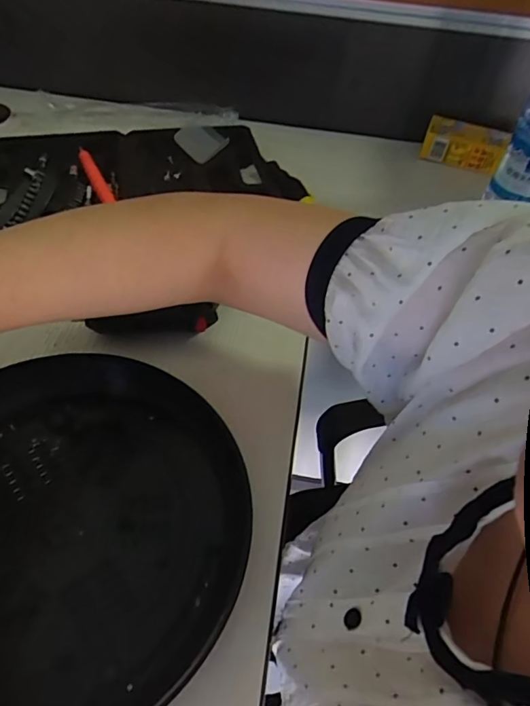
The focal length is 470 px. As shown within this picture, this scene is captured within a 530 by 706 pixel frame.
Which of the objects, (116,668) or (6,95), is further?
(6,95)

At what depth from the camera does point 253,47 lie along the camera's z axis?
0.67m

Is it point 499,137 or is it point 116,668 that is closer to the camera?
point 116,668

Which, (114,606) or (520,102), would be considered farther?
(520,102)

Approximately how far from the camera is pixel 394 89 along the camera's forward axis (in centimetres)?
68.3

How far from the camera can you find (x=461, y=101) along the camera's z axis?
65.7 centimetres

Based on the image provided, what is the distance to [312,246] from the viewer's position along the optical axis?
1.005 feet

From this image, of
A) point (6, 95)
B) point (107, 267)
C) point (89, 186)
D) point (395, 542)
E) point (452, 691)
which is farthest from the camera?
point (6, 95)

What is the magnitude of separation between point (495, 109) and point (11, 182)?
64.5 cm

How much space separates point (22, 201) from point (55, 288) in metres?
0.30

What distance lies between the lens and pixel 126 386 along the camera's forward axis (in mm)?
388

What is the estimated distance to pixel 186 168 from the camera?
610mm

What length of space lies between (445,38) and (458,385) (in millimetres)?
555

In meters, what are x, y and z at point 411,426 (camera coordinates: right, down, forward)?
(0.093, 0.047, 0.298)

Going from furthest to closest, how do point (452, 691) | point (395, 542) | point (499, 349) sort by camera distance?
point (395, 542) > point (499, 349) > point (452, 691)

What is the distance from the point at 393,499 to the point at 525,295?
126mm

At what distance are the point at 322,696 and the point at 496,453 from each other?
0.486 ft

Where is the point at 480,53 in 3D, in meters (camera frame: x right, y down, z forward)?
(0.274, -0.382, 0.598)

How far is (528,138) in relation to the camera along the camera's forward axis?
506 mm

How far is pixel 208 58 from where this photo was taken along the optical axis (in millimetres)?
692

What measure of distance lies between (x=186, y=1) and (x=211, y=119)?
0.461ft

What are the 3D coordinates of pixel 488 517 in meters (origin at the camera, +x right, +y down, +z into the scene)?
(0.097, 0.072, 0.205)

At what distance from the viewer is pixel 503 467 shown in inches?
8.66
